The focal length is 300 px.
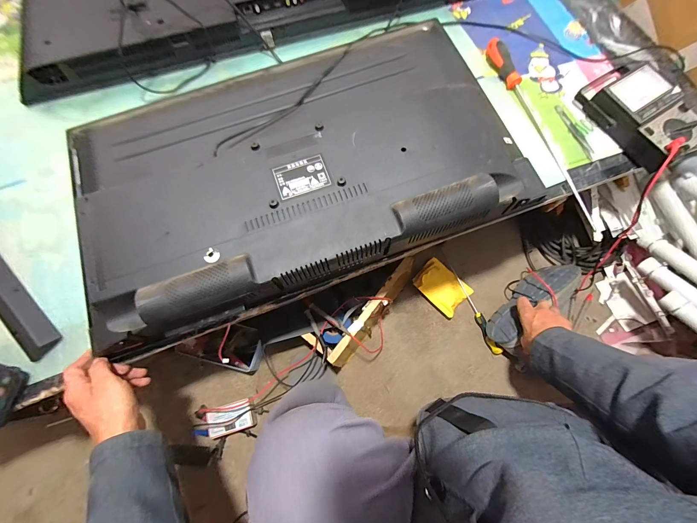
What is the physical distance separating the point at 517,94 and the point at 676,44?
321mm

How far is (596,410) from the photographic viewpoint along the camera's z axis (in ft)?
1.288

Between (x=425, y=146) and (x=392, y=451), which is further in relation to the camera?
(x=425, y=146)

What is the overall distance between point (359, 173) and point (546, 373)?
437 mm

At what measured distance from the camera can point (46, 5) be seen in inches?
22.02

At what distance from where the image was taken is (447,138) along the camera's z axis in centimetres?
45.1

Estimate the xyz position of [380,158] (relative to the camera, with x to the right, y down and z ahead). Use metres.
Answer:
(0.047, -0.150, 0.444)

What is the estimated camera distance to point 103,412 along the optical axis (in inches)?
14.70

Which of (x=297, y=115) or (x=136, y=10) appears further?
(x=136, y=10)

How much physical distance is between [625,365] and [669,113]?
420mm

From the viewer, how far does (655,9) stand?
1.879 feet

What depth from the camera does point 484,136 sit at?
46.2cm

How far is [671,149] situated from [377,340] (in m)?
0.612

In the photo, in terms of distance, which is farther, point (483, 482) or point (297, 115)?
point (297, 115)

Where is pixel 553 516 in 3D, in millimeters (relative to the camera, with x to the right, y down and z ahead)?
(136, 169, 202)

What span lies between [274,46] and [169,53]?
7.52 inches

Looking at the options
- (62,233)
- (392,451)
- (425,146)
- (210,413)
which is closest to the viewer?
(392,451)

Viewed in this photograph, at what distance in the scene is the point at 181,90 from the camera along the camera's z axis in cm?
57.2

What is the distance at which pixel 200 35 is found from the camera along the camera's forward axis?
1.828 ft

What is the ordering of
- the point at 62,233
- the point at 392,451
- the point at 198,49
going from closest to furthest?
1. the point at 392,451
2. the point at 62,233
3. the point at 198,49

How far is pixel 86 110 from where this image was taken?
1.912 ft

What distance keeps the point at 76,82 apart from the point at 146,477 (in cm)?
67.5

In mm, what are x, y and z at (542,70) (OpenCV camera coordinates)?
(367, -361, 574)
